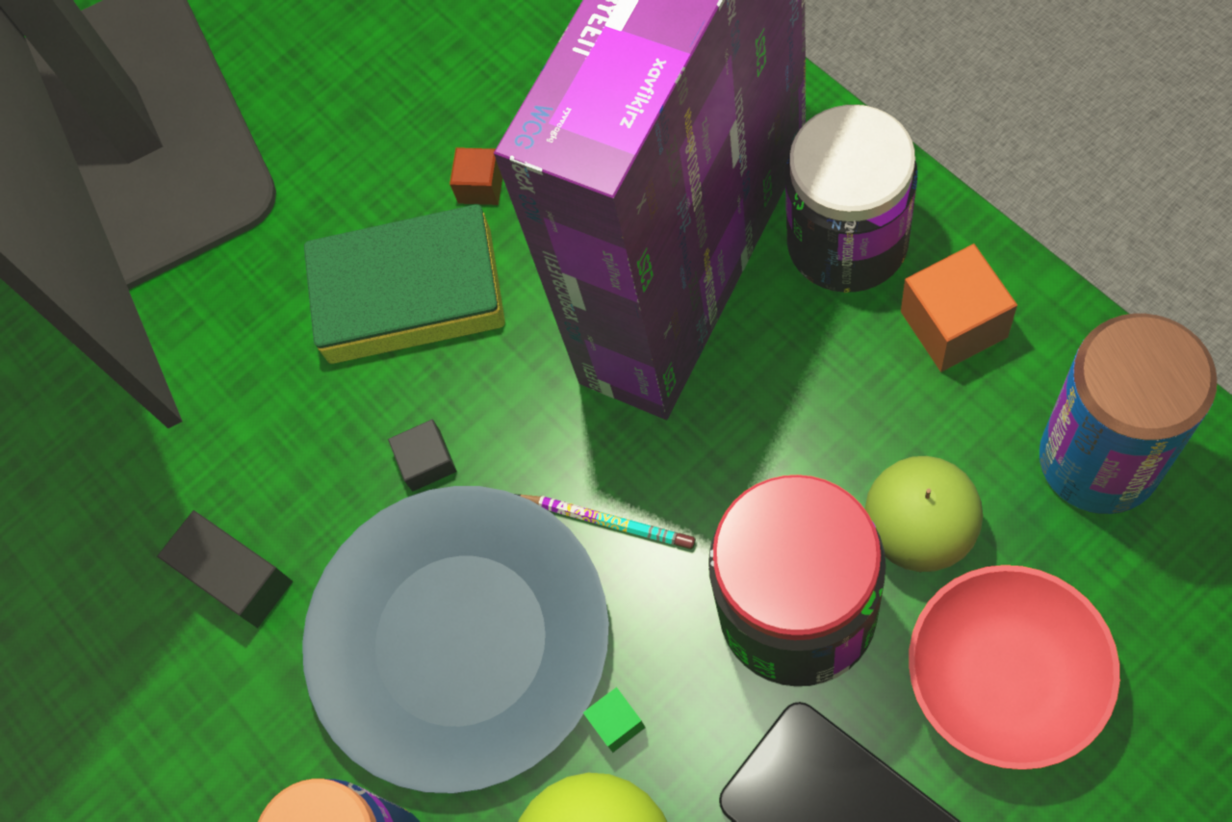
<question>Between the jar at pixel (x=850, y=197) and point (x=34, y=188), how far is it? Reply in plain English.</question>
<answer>Point (x=34, y=188) and the jar at pixel (x=850, y=197) sit about 40.6 cm from each other.</answer>
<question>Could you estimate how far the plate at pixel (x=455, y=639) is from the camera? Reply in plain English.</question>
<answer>The photo places the plate at pixel (x=455, y=639) at a depth of 80.8 cm.</answer>
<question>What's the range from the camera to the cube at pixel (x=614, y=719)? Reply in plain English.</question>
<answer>The distance between the lens and the cube at pixel (x=614, y=719) is 76.3 cm.</answer>
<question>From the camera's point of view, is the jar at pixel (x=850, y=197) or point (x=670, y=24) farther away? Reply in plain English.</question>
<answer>Of point (x=670, y=24) and the jar at pixel (x=850, y=197), the one sitting further away is the jar at pixel (x=850, y=197).</answer>
